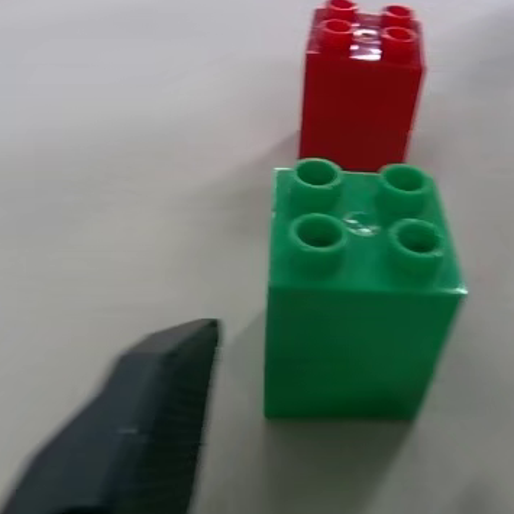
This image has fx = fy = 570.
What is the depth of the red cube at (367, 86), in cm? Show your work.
Physical size ~ 3.2 cm
Edge pixels: (305, 79), (419, 93)
Apparent size = sqrt((419 - 305)**2 + (93 - 79)**2) = 115 px
Depth = focal length * physical size / apparent size = 570 * 3.2 / 115 = 15.9 cm
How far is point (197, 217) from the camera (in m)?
0.15
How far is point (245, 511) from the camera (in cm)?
9.9
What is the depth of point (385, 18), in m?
0.16
